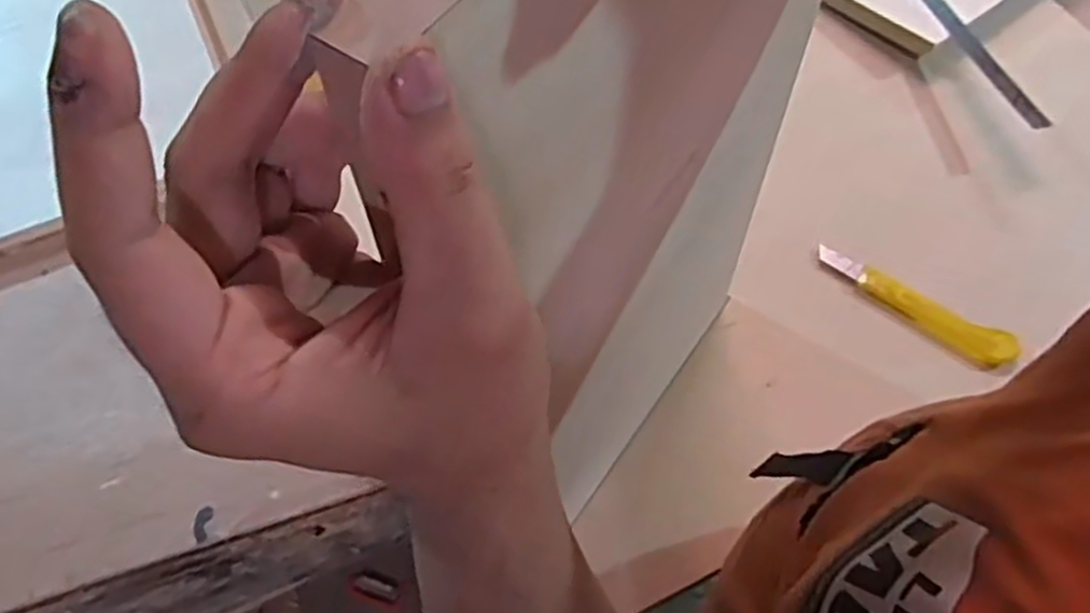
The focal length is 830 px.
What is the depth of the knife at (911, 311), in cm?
77.5
